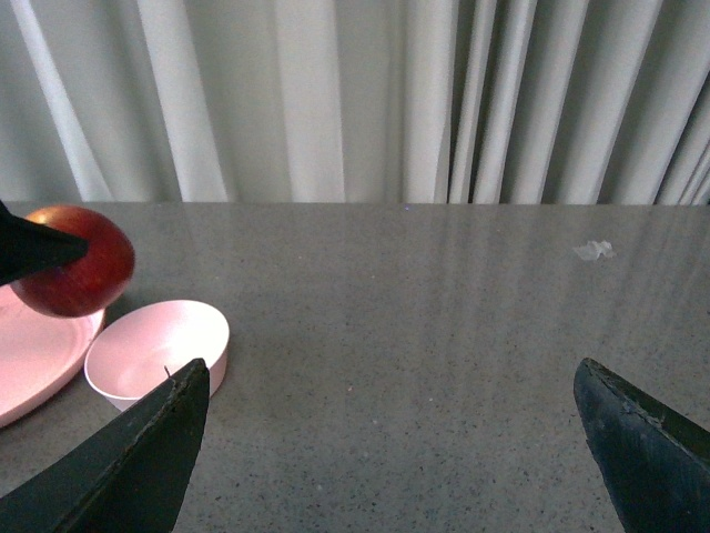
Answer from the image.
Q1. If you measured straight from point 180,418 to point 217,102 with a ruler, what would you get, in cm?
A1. 64.5

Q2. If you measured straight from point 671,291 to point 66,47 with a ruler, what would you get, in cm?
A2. 82.7

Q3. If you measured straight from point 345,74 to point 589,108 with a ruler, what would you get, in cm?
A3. 34.6

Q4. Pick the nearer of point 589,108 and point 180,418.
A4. point 180,418

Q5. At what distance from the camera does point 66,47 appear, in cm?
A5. 58.3

